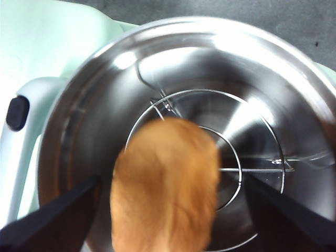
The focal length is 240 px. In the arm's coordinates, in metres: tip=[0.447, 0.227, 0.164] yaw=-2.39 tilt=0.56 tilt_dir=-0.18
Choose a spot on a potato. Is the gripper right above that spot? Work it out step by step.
Potato: at (163, 186)
Where the gripper would land: (174, 181)
Gap right in the image: about 0.000 m
Gap up in the image: about 0.000 m
Image right, in the arm's axes = (cos(yaw), sin(yaw)) = (cos(-2.39), sin(-2.39)) = (-0.731, -0.683)
Image up, in the arm's axes = (-sin(yaw), cos(yaw)) = (0.683, -0.731)
Move = gap right * image right + gap up * image up = 0.000 * (-0.731, -0.683) + 0.000 * (0.683, -0.731) = (0.000, 0.000) m
Target = tip + move = (0.447, 0.227) + (0.000, 0.000) = (0.447, 0.227) m
Distance to move = sqrt(0.000^2 + 0.000^2) = 0.000 m
Lined up (within 0.02 m)? 0.000 < 0.02, so yes
